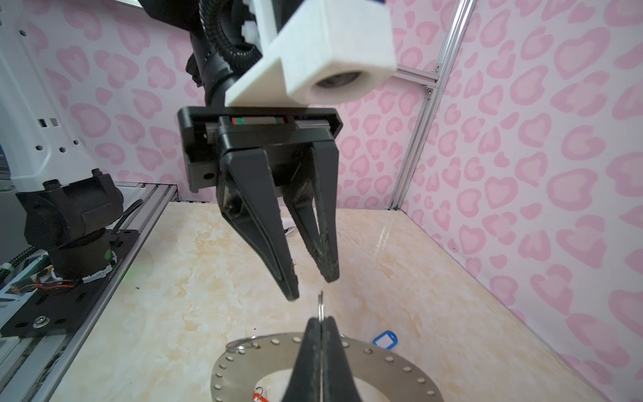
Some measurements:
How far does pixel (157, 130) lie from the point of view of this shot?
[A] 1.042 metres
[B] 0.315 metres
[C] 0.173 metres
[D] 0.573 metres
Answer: D
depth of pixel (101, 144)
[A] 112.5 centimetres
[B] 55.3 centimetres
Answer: B
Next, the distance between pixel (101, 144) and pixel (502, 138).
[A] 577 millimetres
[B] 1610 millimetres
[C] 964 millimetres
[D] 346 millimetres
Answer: C
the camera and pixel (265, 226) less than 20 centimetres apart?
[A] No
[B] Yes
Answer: B
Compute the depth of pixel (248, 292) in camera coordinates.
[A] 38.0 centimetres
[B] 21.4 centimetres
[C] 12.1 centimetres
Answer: A
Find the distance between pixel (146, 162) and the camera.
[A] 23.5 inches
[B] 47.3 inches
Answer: A
